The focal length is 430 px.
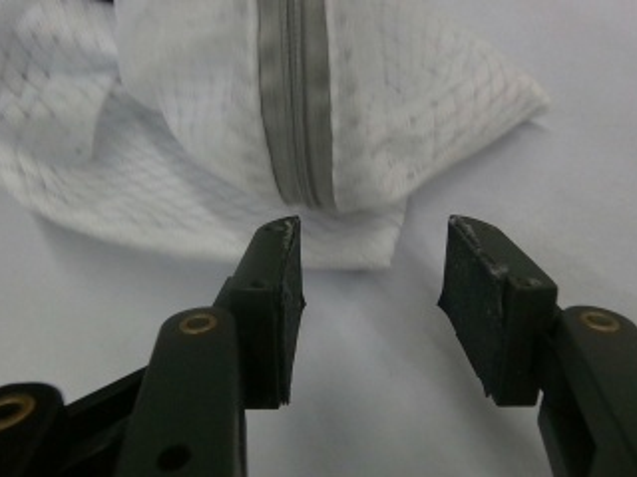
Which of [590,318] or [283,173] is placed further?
[283,173]

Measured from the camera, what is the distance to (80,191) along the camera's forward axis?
0.165m

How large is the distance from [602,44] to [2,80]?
0.747 feet

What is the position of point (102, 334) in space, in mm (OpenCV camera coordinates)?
(-68, 31, 142)

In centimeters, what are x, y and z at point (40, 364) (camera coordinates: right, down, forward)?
(-9.5, 4.3, 15.5)

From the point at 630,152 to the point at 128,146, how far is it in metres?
0.175

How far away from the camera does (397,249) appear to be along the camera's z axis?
12.3 cm

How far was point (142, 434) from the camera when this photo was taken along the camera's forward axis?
0.167 feet

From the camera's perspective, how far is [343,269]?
124 millimetres

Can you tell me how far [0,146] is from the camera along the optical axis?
17.1 centimetres

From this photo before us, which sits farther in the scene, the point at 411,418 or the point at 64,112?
the point at 64,112

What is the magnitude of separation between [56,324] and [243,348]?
0.117 metres

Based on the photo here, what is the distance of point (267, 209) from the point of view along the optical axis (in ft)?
0.458

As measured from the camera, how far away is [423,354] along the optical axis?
0.399ft

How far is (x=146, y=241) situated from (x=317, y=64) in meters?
0.085

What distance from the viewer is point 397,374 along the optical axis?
0.121 meters

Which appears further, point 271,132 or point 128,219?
point 128,219

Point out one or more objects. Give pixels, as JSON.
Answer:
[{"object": "grey zipper", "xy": [295, 120]}]
